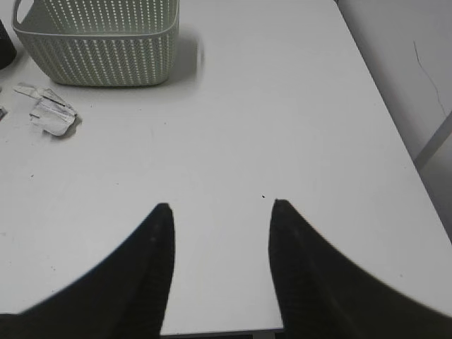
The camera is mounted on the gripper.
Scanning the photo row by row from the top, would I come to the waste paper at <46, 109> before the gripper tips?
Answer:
Yes.
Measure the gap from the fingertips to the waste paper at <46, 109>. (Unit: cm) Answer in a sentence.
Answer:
From the fingertips, the distance to the waste paper at <46, 109> comes to 39.8 cm.
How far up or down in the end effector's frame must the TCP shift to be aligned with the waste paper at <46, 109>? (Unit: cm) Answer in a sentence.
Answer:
In the tool frame, the vertical correction needed to align with the waste paper at <46, 109> is 5.4 cm down.
